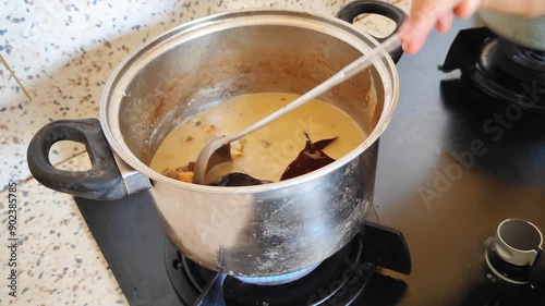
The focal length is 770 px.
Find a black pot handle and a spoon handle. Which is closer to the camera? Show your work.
Black pot handle: pixel (76, 180), depth ~ 57.2 cm
Spoon handle: pixel (327, 84), depth ~ 63.0 cm
Depths: 57.2 < 63.0
Closer: black pot handle
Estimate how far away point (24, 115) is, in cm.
73.7
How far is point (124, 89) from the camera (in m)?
0.652
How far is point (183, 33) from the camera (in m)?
0.709
